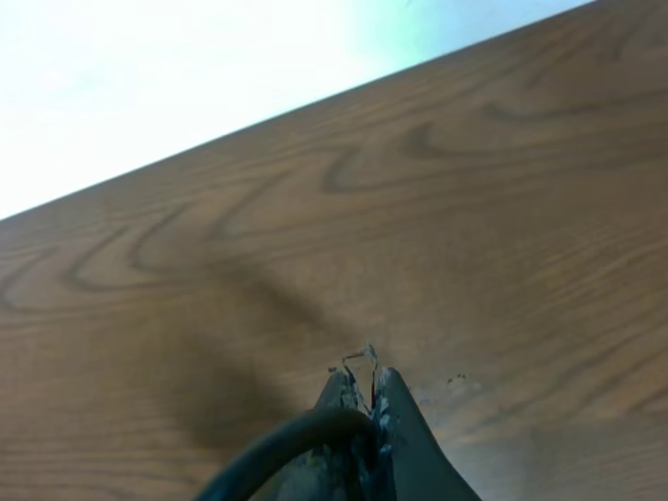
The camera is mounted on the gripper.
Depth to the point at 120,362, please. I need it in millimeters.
Close to 498 millimeters.
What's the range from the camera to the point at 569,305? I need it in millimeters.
The point at 569,305 sits about 364 millimeters away.
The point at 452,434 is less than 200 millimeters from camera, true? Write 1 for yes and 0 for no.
0
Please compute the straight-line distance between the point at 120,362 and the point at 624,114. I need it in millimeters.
approx 552 millimeters
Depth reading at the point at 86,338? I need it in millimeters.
I'd estimate 518 millimeters.
